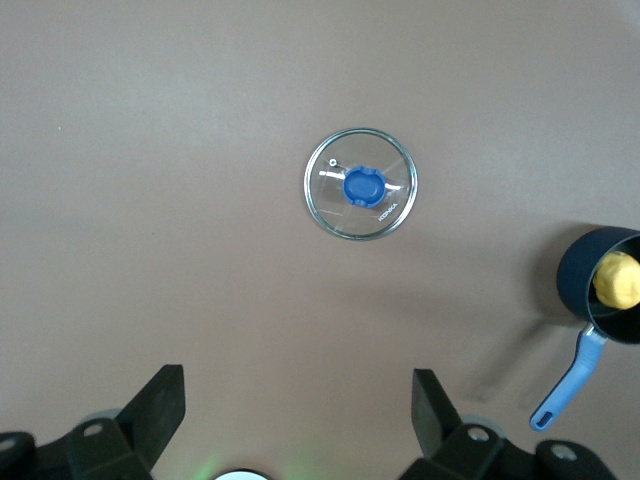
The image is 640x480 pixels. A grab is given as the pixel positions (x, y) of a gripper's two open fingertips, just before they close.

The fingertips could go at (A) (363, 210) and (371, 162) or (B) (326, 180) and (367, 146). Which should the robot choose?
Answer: A

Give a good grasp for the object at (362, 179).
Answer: [[351, 210], [373, 162]]

